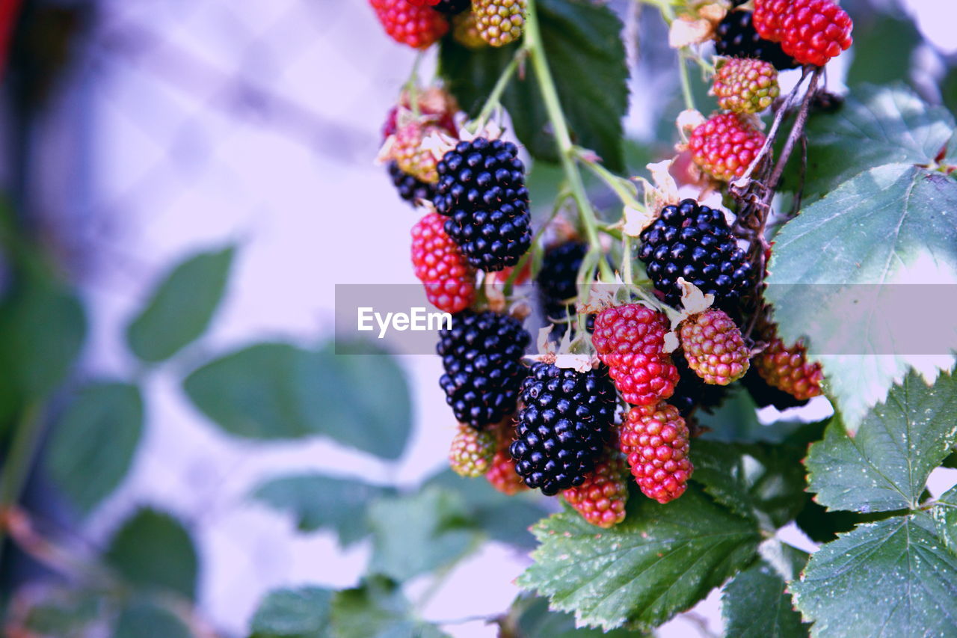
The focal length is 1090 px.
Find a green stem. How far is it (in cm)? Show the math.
Location: (496, 92)
Endpoints: (472, 132), (522, 48)
Span in the image = √((522 − 472)² + (132 − 48)²) = 98 px
Physical span ≈ 1.9 cm
Depth = focal length × physical span ÷ span in the image = 1090 × 1.9 ÷ 98 = 21.1 cm
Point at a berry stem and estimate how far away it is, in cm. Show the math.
Location: (795, 130)
Endpoints: (771, 190), (820, 67)
Span in the image = √((820 − 771)² + (190 − 67)²) = 132 px
Physical span ≈ 2.3 cm
Depth = focal length × physical span ÷ span in the image = 1090 × 2.3 ÷ 132 = 19.0 cm
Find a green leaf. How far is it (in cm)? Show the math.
Location: (639, 559)
Endpoints: (519, 583), (758, 536)
Span in the image = √((758 − 519)² + (583 − 536)²) = 244 px
Physical span ≈ 4.5 cm
Depth = focal length × physical span ÷ span in the image = 1090 × 4.5 ÷ 244 = 20.1 cm
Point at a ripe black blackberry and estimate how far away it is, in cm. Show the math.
Location: (485, 202)
Endpoints: (472, 140), (501, 269)
Span in the image = √((501 − 472)² + (269 − 140)²) = 132 px
Physical span ≈ 2.5 cm
Depth = focal length × physical span ÷ span in the image = 1090 × 2.5 ÷ 132 = 20.6 cm
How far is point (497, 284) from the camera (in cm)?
21.7
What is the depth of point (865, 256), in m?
0.180
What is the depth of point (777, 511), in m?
0.215
